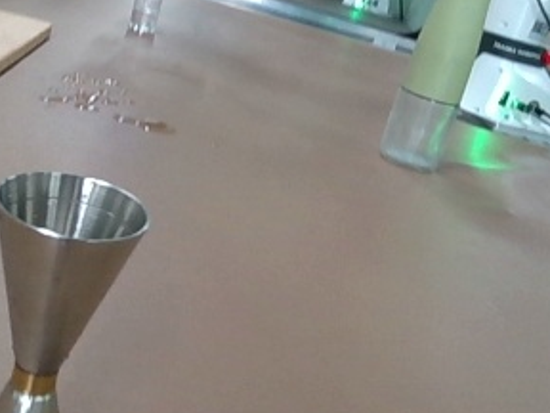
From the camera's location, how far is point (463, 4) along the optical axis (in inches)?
31.67

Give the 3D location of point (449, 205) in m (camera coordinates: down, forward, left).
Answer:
(-0.002, 0.766, -0.177)

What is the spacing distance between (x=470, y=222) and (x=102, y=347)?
0.463 meters

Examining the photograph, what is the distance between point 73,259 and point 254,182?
0.449 m

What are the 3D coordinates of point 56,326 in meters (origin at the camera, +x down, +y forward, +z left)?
(0.036, 0.226, 0.067)

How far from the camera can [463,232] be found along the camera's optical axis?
69.8 cm

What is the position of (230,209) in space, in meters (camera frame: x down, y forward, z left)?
(0.002, 0.579, 0.036)

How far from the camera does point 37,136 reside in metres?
0.603

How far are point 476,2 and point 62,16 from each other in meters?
0.642

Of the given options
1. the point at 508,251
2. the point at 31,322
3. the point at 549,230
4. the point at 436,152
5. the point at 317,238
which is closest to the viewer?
the point at 31,322

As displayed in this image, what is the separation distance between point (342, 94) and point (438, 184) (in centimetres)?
39.3

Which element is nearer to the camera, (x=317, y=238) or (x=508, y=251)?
(x=317, y=238)

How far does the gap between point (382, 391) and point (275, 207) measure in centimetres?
24.0

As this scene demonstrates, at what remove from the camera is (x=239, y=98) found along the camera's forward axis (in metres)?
0.941

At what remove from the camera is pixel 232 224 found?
0.552m

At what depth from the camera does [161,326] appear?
1.301 ft

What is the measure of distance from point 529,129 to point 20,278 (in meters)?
1.189

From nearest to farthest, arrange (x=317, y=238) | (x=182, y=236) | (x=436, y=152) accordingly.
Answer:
1. (x=182, y=236)
2. (x=317, y=238)
3. (x=436, y=152)

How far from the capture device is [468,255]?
2.119 feet

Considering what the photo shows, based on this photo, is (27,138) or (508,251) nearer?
(27,138)

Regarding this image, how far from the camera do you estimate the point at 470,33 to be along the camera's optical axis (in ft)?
2.673

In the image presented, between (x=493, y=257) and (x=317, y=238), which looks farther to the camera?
(x=493, y=257)

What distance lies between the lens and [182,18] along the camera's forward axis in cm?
146.5
